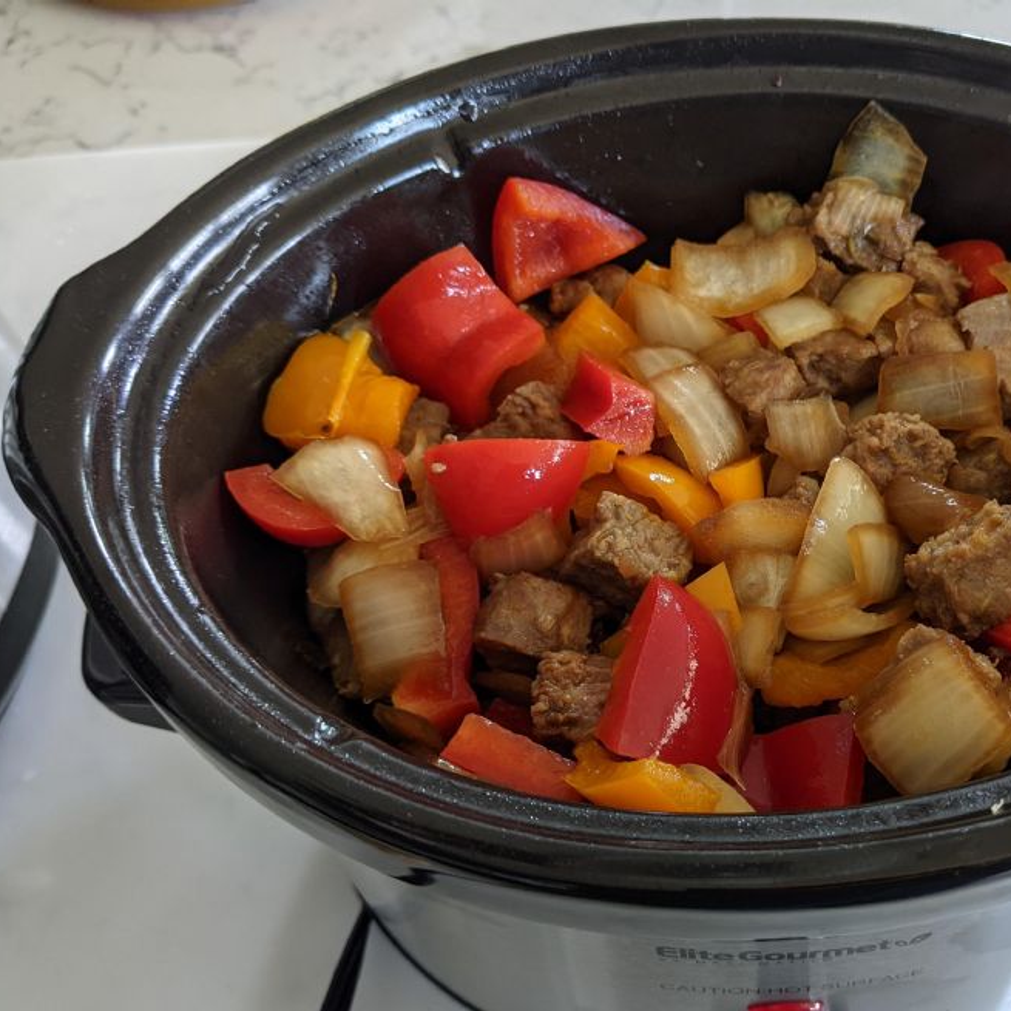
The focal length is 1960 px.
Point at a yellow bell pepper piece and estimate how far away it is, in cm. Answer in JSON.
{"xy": [638, 784], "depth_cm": 41.1}
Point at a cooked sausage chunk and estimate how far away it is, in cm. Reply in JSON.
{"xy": [982, 567], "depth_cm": 44.7}
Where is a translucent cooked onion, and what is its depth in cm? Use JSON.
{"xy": [936, 720], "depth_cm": 42.2}
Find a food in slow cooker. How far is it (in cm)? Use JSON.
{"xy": [732, 505], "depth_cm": 48.2}
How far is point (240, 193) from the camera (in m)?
0.467
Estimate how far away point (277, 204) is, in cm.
47.7
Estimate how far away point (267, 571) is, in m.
0.482
